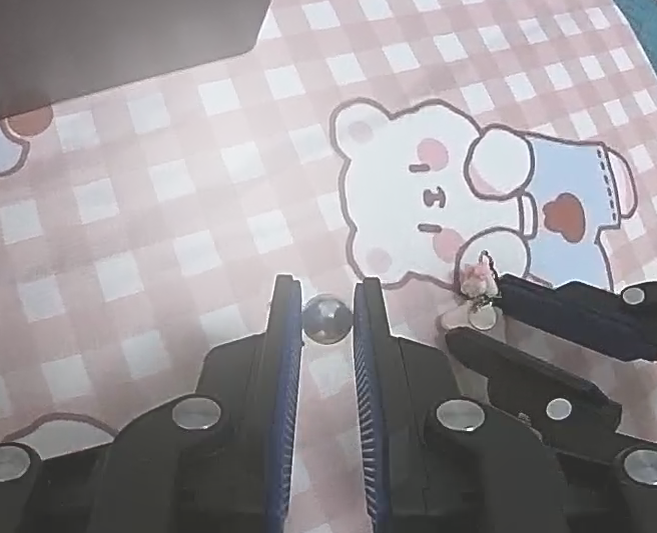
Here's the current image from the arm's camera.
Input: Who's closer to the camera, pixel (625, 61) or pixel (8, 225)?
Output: Pixel (8, 225)
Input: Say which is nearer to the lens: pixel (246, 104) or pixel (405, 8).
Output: Pixel (246, 104)
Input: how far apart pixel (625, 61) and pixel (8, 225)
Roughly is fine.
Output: About 0.27 metres
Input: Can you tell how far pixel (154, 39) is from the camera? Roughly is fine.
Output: About 0.17 metres
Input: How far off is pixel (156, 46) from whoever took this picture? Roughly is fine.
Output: About 0.17 metres
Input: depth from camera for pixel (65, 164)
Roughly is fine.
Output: About 0.17 metres
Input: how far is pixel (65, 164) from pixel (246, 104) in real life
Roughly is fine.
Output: About 0.06 metres
